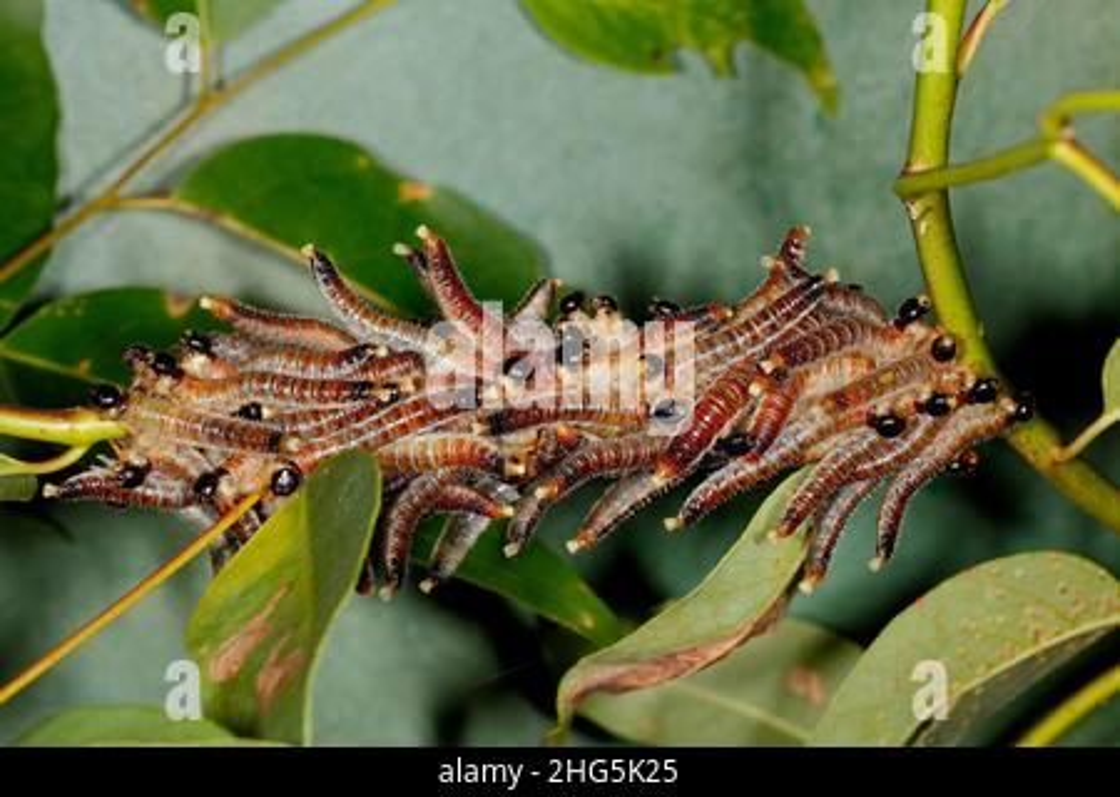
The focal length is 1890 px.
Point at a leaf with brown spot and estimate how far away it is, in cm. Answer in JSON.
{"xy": [284, 603], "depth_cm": 22.7}
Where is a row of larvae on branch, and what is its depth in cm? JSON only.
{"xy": [553, 429], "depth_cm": 23.9}
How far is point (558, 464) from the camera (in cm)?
24.2
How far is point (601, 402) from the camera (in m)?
0.235
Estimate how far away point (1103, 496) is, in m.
0.247
